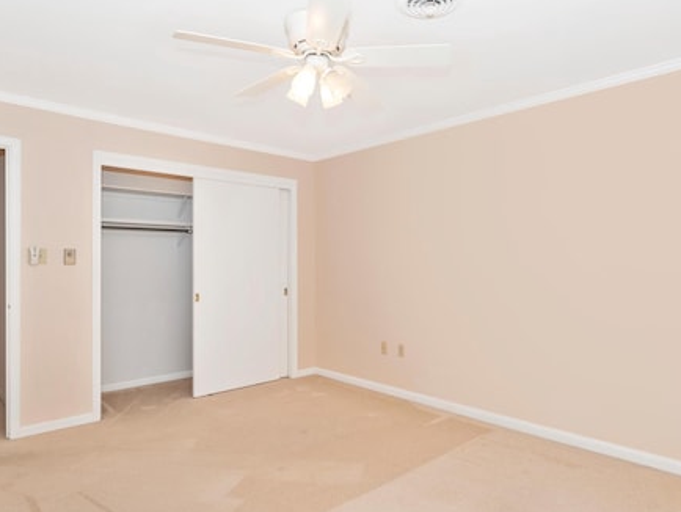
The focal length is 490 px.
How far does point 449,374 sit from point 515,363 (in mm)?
653

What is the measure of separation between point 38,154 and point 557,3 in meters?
3.64

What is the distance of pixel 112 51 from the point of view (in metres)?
2.96

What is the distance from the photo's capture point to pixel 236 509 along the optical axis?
251 cm

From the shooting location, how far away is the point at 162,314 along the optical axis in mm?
5380

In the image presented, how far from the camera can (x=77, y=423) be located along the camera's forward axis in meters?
3.93

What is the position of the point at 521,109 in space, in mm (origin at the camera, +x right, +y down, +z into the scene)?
(1375, -1095, 3701)

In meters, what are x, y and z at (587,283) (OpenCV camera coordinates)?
(1.72, 0.20, 3.29)

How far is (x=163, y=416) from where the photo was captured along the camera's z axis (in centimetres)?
408

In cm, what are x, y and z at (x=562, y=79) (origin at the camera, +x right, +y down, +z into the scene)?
(147, -116, 324)

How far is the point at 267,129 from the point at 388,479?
3.14 meters

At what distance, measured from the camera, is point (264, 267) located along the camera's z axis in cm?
522

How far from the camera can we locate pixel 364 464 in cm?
306

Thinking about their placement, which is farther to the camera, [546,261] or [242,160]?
[242,160]

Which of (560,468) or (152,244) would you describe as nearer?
(560,468)

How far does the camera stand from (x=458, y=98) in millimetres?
3637

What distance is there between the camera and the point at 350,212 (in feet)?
16.9

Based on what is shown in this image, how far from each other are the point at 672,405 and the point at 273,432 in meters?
2.71

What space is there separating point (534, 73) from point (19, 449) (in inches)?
167

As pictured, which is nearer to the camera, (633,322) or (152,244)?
(633,322)

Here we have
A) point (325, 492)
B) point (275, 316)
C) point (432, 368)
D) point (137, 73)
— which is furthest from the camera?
point (275, 316)

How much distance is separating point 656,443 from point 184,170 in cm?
429

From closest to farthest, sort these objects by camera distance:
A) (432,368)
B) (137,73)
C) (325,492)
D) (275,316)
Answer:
(325,492) → (137,73) → (432,368) → (275,316)
